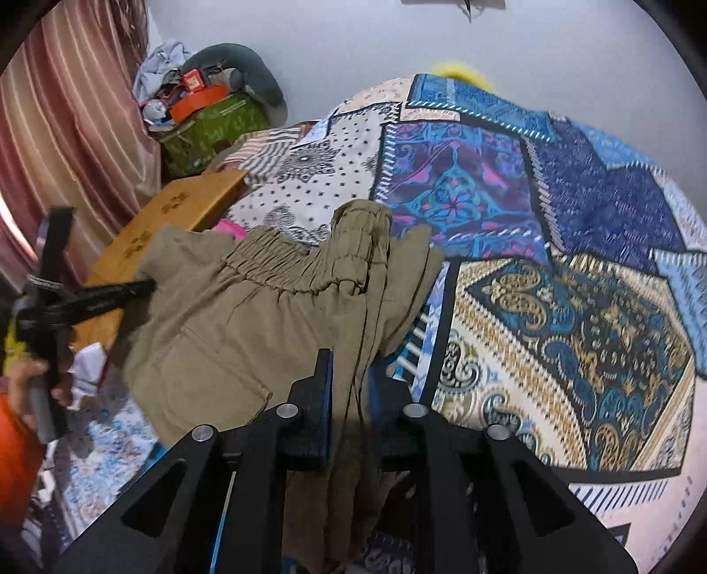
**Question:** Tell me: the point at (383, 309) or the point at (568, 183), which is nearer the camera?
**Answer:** It's the point at (383, 309).

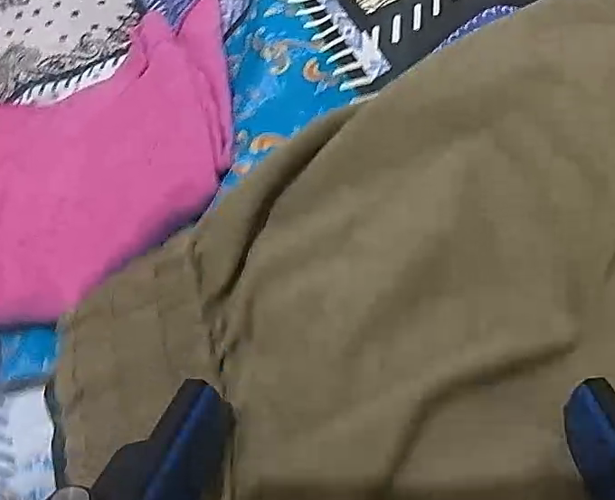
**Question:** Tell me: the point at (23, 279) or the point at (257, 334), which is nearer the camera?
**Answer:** It's the point at (257, 334).

